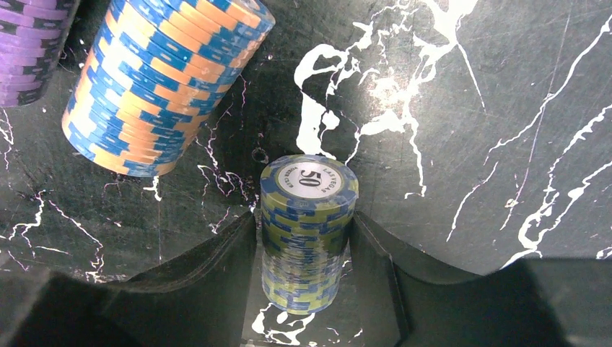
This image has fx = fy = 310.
What's the distance between the point at <211, 298> and the point at <286, 200> in mm? No need to be exact. Return JSON.
Answer:
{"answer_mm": 46}
If I drew a straight line from the point at <123, 262> to the point at <523, 17>, how long would it be in mm? No need to be exact. Return JSON.
Answer:
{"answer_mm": 230}
which is deeper the point at <398, 204> or the point at <320, 97>
Return JSON.
Answer:
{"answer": "point at <398, 204>"}
For this image, is the point at <286, 200> less than 300 mm away from the camera? Return JSON.
Answer:
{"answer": true}
Tell me by how much the point at <523, 17> is farther from the camera than the point at <211, 298>. I need it in mm. No need to be exact. Return JSON.
Answer:
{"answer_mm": 36}
